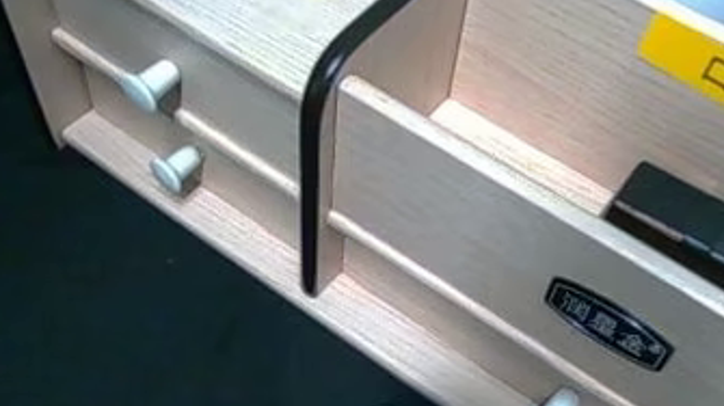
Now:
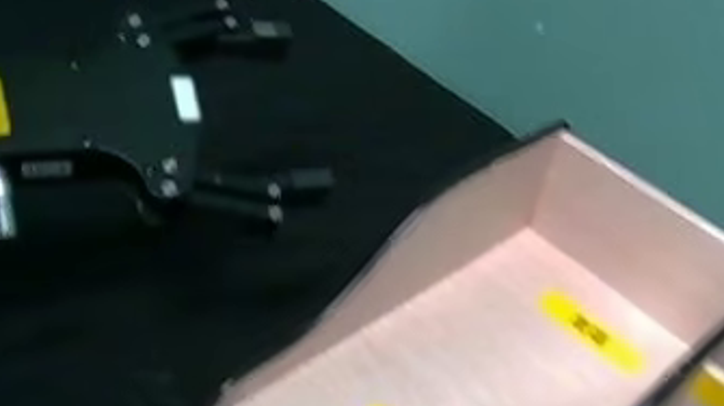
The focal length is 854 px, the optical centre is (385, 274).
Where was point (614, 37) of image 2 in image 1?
out of view
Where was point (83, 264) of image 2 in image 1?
out of view
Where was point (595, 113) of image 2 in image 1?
out of view
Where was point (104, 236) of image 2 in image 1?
out of view
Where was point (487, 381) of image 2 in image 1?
out of view
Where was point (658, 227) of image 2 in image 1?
out of view
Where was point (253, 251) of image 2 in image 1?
out of view
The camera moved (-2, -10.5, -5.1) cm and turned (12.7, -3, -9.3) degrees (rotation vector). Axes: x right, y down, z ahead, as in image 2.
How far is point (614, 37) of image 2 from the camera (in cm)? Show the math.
In image 1: out of view, so can't triangulate
Depth: about 52.1 cm
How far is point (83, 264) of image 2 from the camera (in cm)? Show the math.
In image 1: out of view, so can't triangulate
Depth: about 45.4 cm
